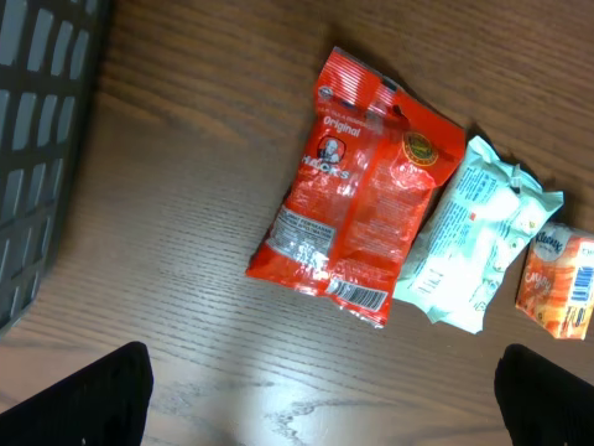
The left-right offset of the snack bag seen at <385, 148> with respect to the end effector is 4.2 centimeters to the right.
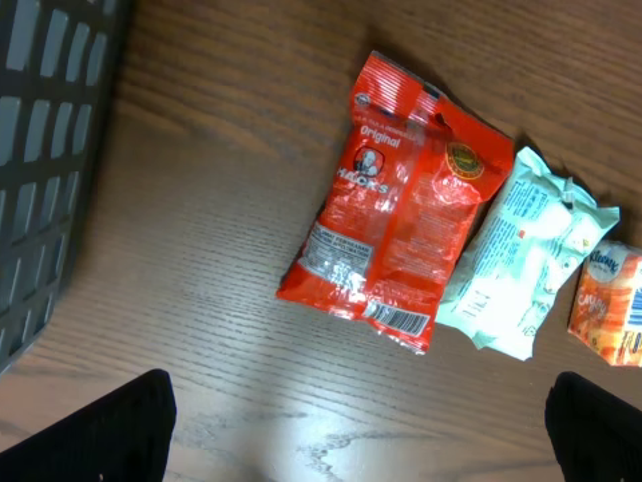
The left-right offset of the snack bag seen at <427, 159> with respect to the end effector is 4.2 centimeters to the right.
